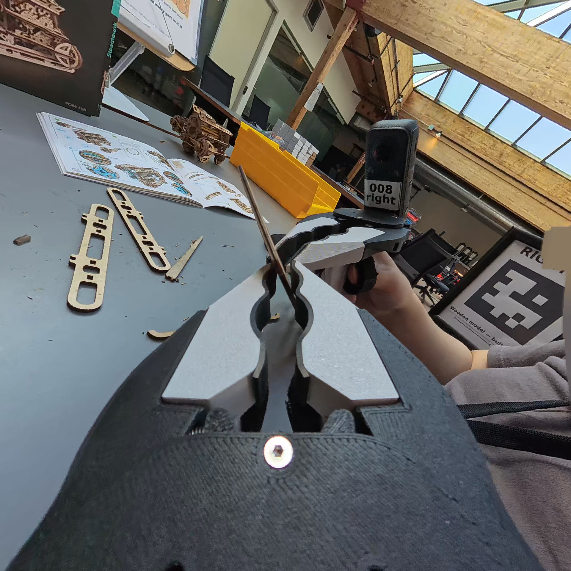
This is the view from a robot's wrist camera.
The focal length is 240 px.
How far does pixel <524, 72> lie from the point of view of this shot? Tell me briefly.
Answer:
Close to 2.993 m.
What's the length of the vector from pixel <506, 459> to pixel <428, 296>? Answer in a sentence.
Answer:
I'd say 5.243 m.
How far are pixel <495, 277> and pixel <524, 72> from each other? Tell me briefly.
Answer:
4.312 m or so.
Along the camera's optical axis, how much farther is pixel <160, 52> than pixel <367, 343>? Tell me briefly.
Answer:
Close to 0.354 m.
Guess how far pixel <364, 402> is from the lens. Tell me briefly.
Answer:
0.064 m or so.
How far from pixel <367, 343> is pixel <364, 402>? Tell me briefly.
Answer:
Somewhere around 0.021 m.
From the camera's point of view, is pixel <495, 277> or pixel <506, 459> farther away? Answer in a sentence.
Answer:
The farther one is pixel <495, 277>.
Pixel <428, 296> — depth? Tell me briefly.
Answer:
Around 4.700 m.
